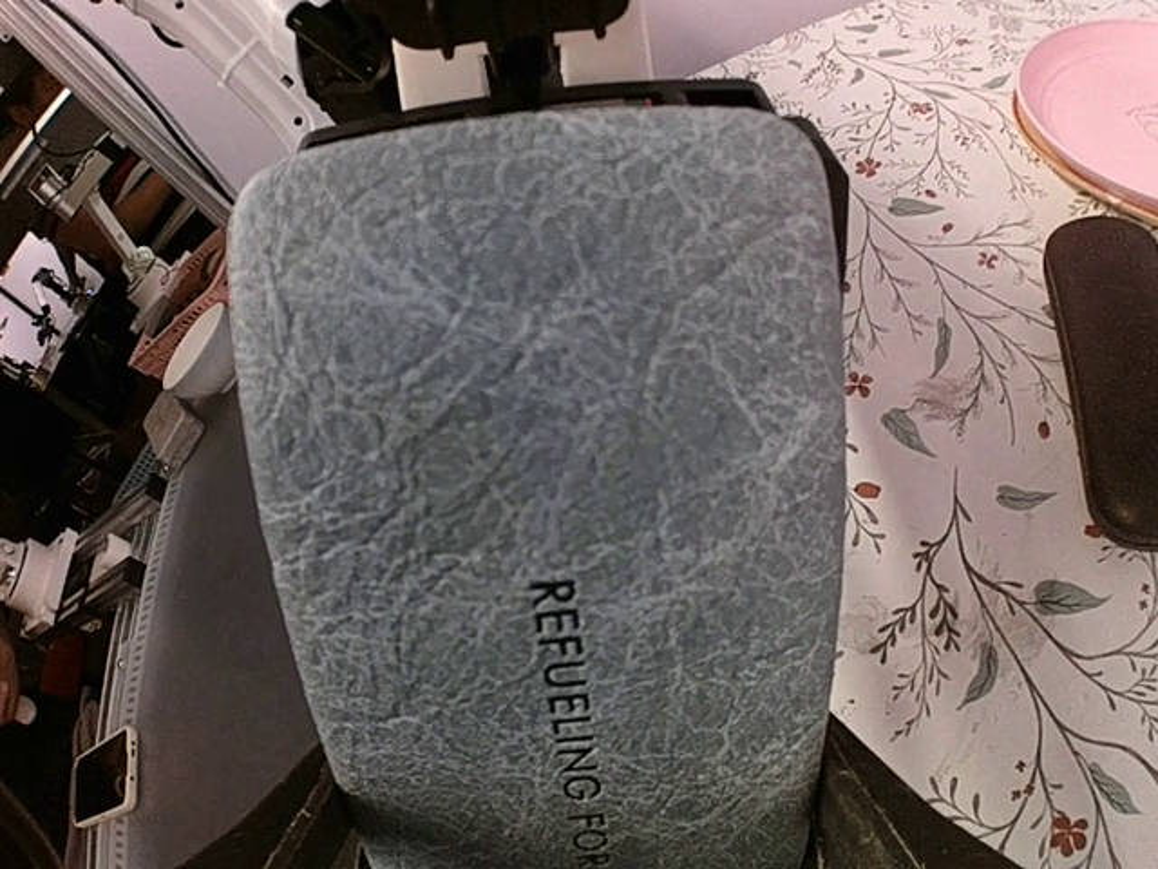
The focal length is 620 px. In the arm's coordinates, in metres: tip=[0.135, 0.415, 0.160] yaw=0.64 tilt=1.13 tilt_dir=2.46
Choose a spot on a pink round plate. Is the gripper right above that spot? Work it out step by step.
Pink round plate: at (1068, 104)
Going straight down, the gripper lands at: (590, 747)
Offset right in the picture ≈ 0.267 m
Offset up in the picture ≈ 0.294 m
Picture right, in the arm's axes = (cos(yaw), sin(yaw)) = (cos(0.64), sin(0.64)) = (0.802, 0.597)
Picture up, in the arm's axes = (-sin(yaw), cos(yaw)) = (-0.597, 0.802)
Move = offset right · picture right + offset up · picture up = 0.267 · (0.802, 0.597) + 0.294 · (-0.597, 0.802) = (0.039, 0.395) m
New position = tip + move = (0.135, 0.415) + (0.039, 0.395) = (0.174, 0.810) m
Length of the move = √(0.039² + 0.395²) = 0.397 m
Lined up (within 0.02 m)? 0.397 ≥ 0.02, so no
